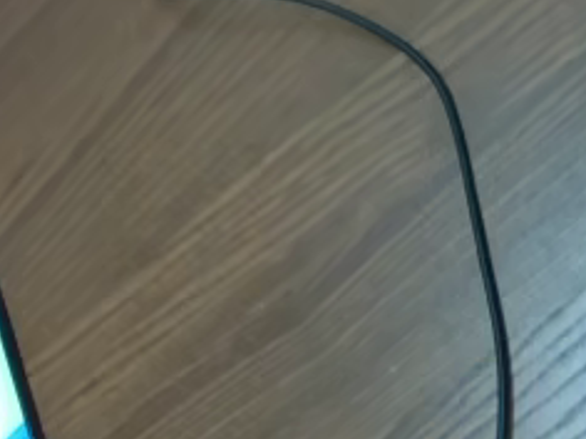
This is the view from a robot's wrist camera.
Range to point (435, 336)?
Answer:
37.8 cm
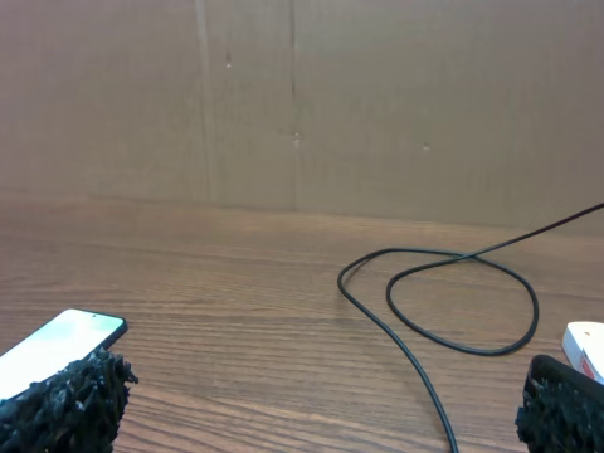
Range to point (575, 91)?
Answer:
49.4 cm
